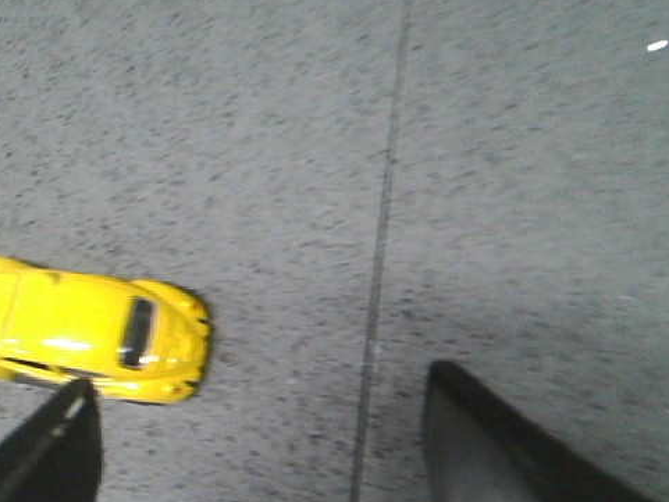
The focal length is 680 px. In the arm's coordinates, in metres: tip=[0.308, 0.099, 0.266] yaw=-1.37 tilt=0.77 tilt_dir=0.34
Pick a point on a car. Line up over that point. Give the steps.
Car: at (73, 328)
Spot straight below the gripper: (327, 481)
Error right in the picture ≈ -0.087 m
Error up in the picture ≈ 0.050 m
Picture right, in the arm's axes = (cos(yaw), sin(yaw)) = (cos(-1.37), sin(-1.37)) = (0.199, -0.980)
Picture up, in the arm's axes = (-sin(yaw), cos(yaw)) = (0.980, 0.199)
Move = error right × picture right + error up × picture up = -0.087 × (0.199, -0.980) + 0.050 × (0.980, 0.199) = (0.032, 0.095) m
Goal = tip + move = (0.308, 0.099) + (0.032, 0.095) = (0.340, 0.194) m
Length of the move = √(0.032² + 0.095²) = 0.100 m
Lined up to begin with (within 0.02 m)? 0.100 ≥ 0.02, so no
